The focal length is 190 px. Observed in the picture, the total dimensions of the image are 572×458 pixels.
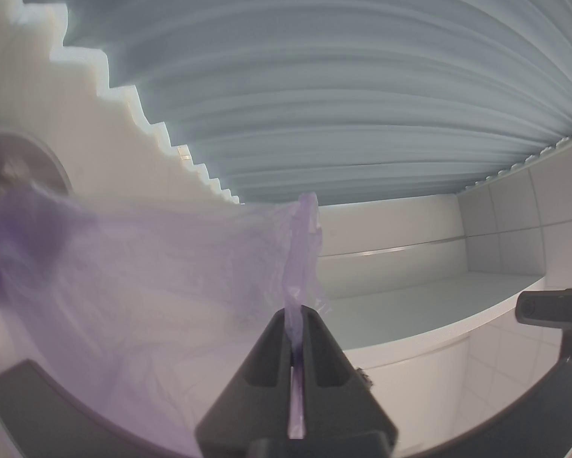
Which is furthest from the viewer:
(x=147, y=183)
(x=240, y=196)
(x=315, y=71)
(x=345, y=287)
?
(x=345, y=287)

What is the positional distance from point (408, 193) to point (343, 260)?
3.241 ft

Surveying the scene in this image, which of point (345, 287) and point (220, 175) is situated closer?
point (220, 175)

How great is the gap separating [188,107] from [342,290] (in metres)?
2.14

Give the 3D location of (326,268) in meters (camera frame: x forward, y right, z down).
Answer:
(2.165, 0.457, 0.448)

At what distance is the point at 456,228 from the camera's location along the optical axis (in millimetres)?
1697

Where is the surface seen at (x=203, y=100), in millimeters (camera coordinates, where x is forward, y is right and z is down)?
(544, -284, -426)

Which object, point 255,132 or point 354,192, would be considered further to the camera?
point 354,192

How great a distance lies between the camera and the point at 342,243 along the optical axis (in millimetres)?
2123

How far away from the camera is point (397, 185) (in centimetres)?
150.7

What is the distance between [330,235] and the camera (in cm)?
216.5

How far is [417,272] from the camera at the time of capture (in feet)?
6.06

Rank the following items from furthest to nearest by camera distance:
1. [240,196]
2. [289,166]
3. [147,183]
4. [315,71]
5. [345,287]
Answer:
[345,287] → [240,196] → [289,166] → [147,183] → [315,71]

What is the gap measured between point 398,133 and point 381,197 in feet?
3.90

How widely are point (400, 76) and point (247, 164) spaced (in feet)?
2.91

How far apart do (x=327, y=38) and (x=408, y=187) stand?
1562mm

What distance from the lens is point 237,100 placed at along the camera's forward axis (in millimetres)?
553

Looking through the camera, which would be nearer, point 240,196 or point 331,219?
point 240,196

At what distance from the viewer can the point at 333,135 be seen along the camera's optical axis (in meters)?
0.84

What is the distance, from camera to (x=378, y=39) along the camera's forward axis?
1.090 feet

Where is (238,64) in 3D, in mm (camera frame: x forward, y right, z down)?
(465, -150, -502)

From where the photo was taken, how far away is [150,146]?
2.156 ft

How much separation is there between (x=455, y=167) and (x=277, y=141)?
127.3 centimetres
